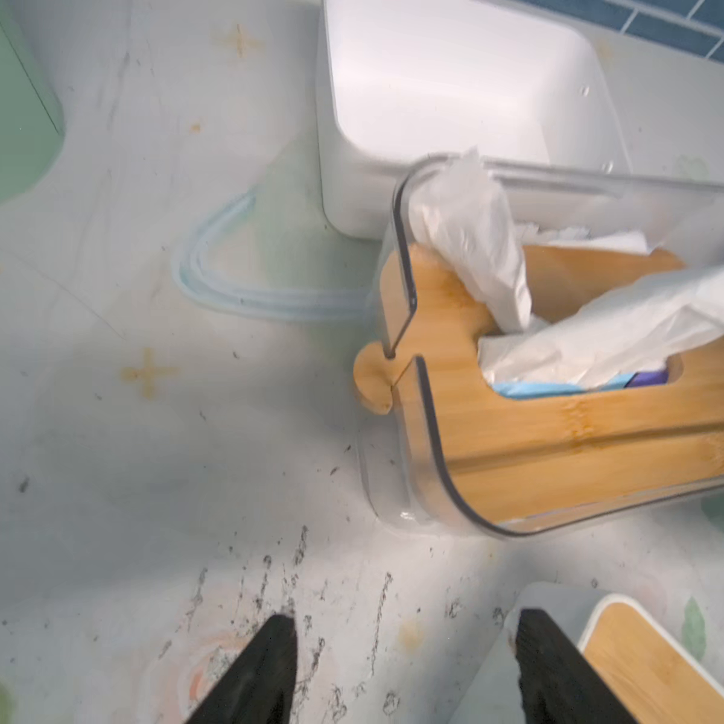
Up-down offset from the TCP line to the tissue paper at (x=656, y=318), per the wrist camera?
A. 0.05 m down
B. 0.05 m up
B
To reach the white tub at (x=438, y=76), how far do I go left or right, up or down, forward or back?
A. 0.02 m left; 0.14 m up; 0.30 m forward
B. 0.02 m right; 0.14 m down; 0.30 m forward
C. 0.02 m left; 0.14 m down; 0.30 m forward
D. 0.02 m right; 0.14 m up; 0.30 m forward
D
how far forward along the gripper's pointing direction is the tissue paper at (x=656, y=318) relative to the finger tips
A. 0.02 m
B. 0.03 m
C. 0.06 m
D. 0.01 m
C
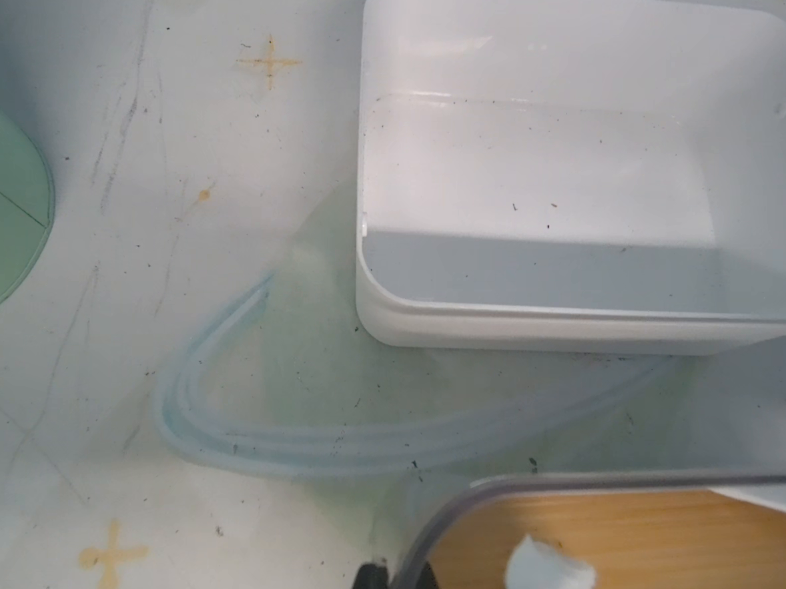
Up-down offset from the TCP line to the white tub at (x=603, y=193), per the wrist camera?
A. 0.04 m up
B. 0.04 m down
A
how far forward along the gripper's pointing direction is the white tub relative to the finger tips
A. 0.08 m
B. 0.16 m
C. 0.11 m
B
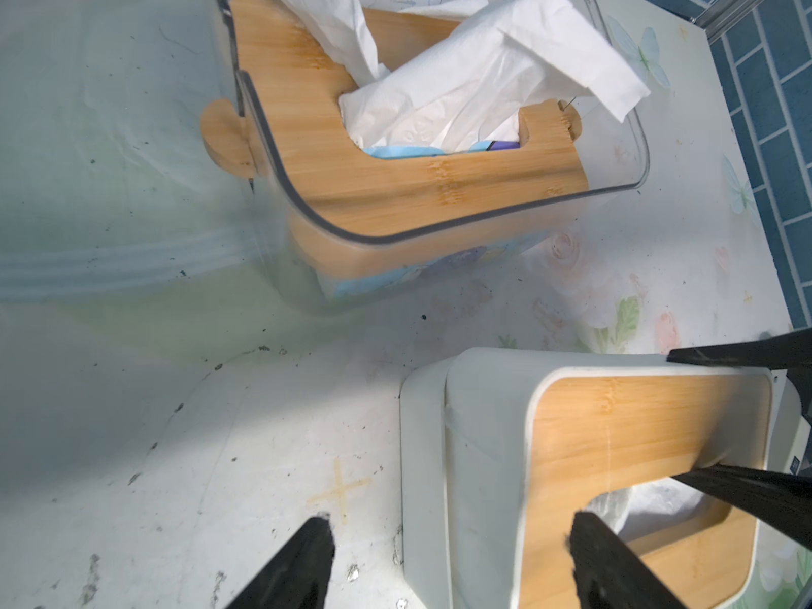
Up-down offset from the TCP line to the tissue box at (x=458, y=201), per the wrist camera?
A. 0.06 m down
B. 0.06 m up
B
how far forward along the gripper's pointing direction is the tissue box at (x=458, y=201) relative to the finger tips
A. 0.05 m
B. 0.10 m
B
